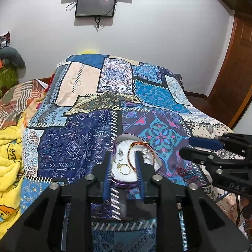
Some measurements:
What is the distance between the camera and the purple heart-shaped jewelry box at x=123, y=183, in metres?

About 0.167 metres

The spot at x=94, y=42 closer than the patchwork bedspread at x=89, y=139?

No

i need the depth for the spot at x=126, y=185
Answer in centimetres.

About 18.0 centimetres

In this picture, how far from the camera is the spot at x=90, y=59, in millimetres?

About 572 millimetres

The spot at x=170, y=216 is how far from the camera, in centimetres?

About 4.5 centimetres

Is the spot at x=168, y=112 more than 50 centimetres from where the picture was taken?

No

